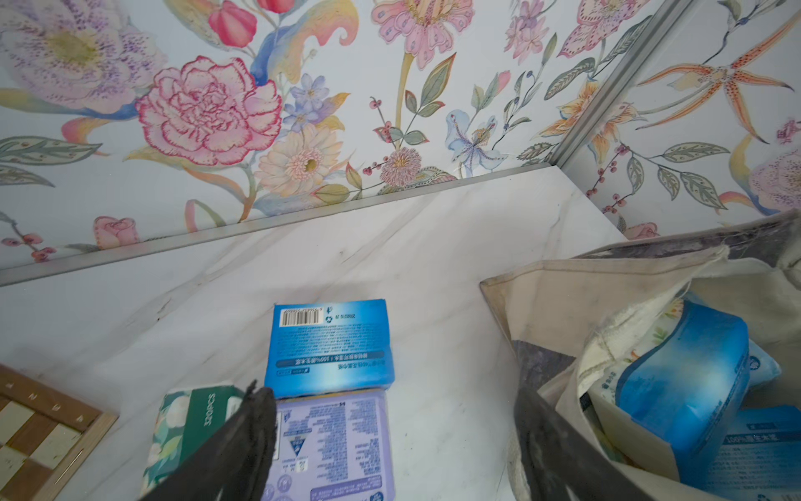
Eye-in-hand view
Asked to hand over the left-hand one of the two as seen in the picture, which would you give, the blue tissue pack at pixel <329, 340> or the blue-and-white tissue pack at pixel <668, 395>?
The blue tissue pack.
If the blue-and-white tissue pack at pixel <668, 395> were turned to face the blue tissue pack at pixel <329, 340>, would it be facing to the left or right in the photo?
Left.
